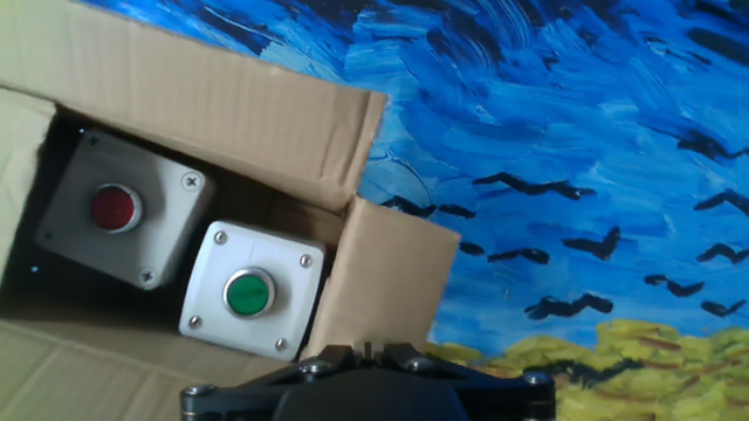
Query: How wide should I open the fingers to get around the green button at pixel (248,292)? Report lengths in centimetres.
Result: 2.4
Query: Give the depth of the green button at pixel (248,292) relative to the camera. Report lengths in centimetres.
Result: 30.4
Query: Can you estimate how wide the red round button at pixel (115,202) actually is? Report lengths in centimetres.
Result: 2.6
